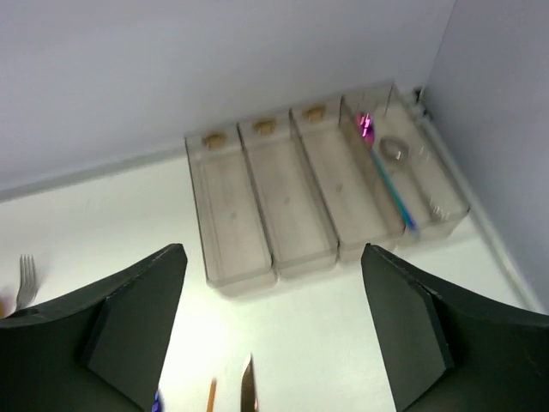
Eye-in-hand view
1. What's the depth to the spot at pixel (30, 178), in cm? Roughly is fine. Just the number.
56
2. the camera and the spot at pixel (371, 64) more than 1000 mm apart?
No.
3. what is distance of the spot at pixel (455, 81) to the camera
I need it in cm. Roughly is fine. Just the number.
49
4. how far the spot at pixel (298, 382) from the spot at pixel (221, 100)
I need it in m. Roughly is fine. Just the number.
0.39
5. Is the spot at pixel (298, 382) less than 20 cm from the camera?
No.
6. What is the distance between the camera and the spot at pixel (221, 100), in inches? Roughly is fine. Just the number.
20
